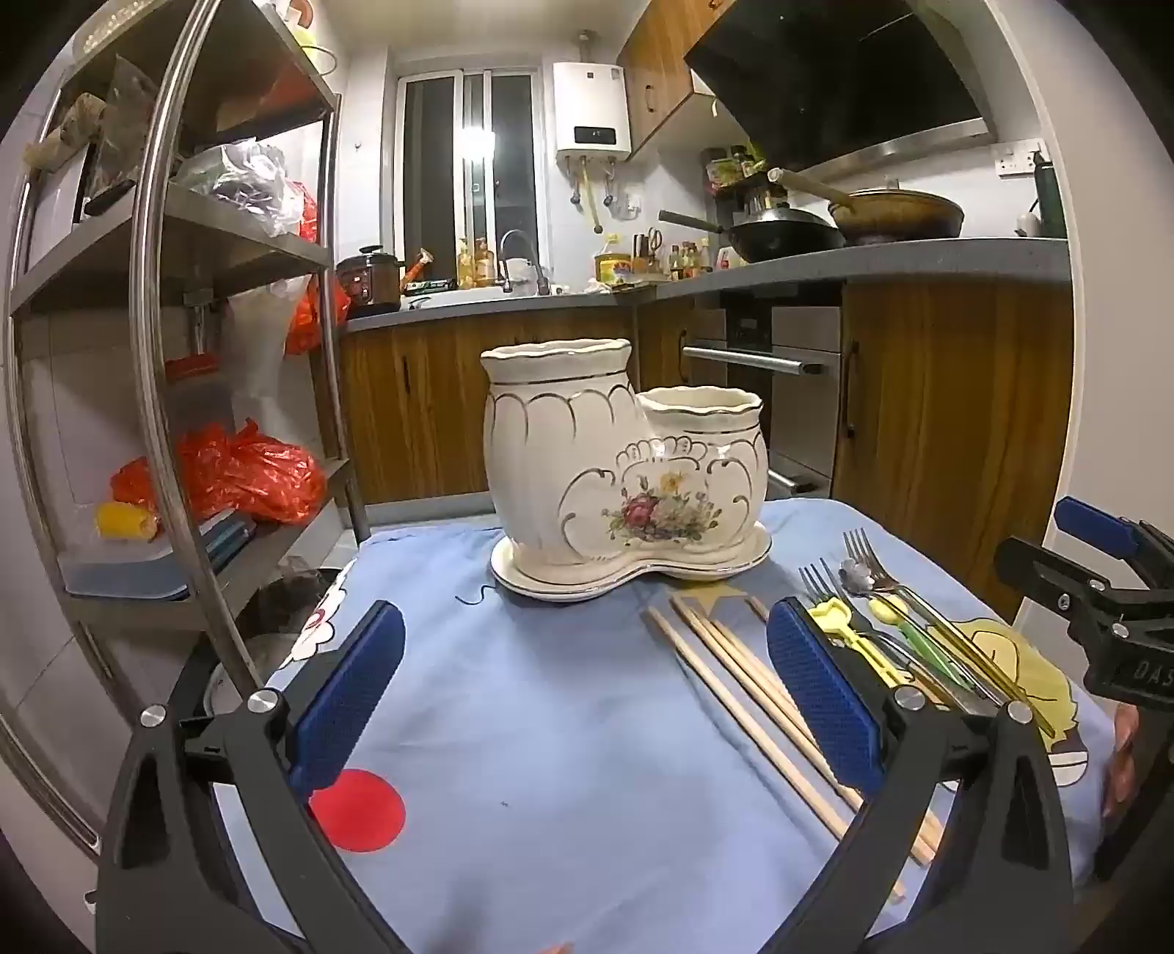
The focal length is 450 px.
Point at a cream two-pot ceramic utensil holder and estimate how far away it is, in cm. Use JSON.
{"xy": [624, 470], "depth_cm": 23.5}
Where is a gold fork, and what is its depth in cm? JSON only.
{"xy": [946, 638], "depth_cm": 18.5}
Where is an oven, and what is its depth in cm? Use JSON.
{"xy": [777, 382], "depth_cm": 78.9}
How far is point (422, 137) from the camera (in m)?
1.71
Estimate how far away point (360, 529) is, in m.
0.88
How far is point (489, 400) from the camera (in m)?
0.24
